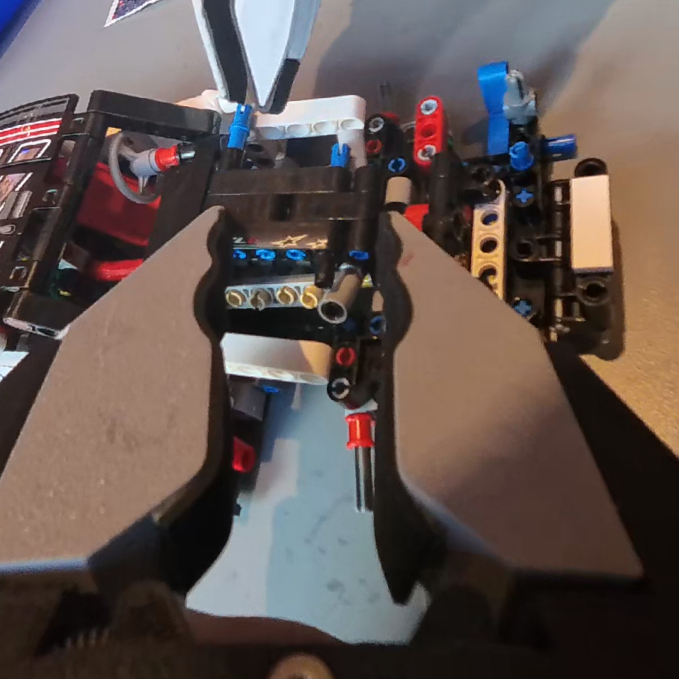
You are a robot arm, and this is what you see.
[request] Which sits in front relative to the camera, pixel 395,472 or pixel 517,206?
[reply] pixel 395,472
[request] Can you tell how far pixel 489,300 is from the camera? Roughly is fine.
[reply] 10 cm
[request] Which has the lower depth value, pixel 246,408 or pixel 309,650?
[reply] pixel 309,650
[request] Which has the lower depth value, pixel 410,38 or pixel 591,597?
[reply] pixel 591,597
